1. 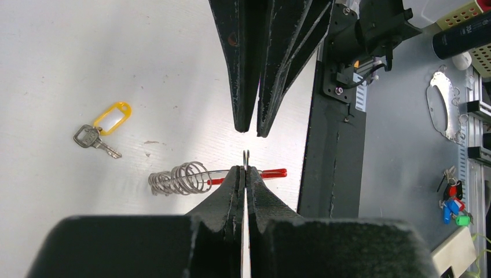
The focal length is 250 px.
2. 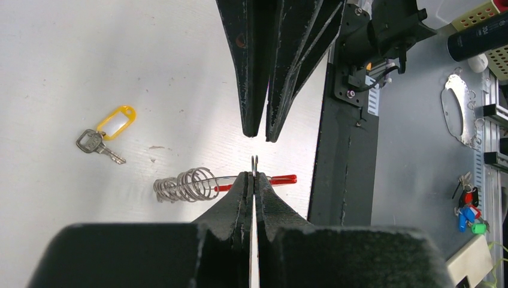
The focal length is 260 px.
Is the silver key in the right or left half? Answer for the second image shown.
left
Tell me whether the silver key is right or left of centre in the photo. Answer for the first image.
left
